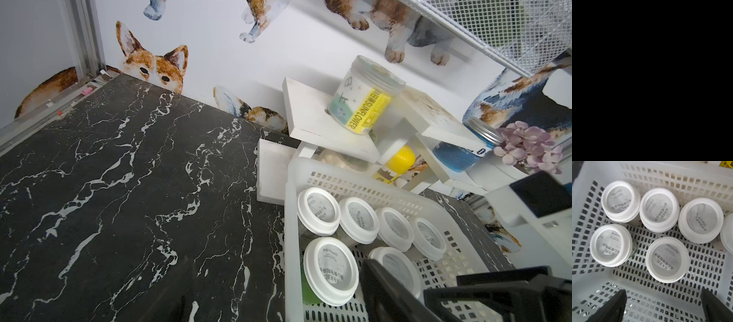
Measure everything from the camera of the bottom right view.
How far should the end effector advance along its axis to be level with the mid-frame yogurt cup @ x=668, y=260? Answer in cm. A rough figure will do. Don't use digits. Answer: six centimetres
